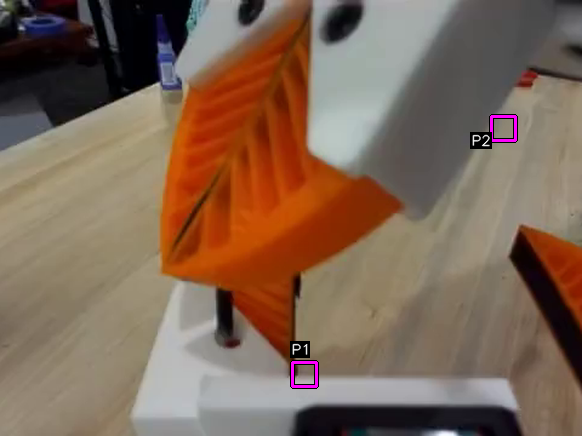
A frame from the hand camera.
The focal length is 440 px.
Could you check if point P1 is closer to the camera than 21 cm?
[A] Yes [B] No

[B] No

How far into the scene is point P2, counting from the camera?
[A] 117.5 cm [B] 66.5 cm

[B] 66.5 cm

